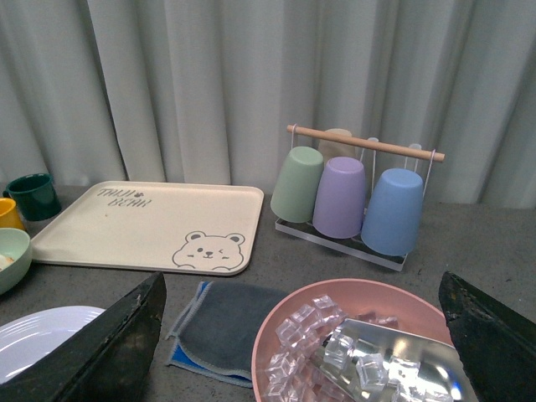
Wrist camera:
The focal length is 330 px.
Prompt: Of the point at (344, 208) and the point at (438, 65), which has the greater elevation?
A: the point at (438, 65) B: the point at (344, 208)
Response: A

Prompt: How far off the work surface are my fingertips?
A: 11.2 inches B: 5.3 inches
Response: A

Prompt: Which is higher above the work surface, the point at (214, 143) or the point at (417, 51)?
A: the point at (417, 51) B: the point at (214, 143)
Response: A

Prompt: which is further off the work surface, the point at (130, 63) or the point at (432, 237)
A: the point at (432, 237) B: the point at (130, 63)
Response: B

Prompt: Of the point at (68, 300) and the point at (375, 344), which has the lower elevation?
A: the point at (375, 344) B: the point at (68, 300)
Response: B

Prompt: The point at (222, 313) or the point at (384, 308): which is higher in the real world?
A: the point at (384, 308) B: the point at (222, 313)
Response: A

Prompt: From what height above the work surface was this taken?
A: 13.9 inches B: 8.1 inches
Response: A

